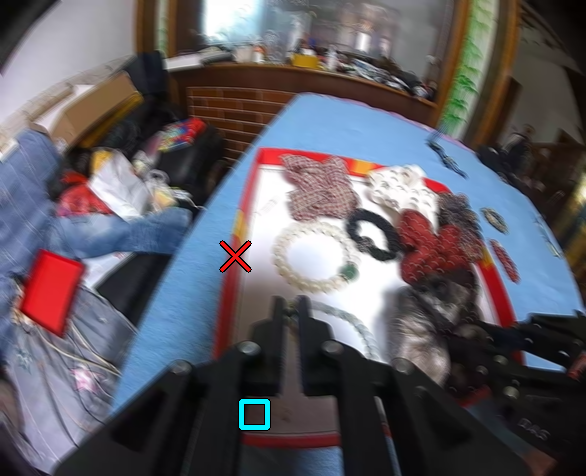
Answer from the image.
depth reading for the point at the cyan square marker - 10 cm
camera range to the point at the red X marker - 15 cm
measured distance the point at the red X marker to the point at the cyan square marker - 10 cm
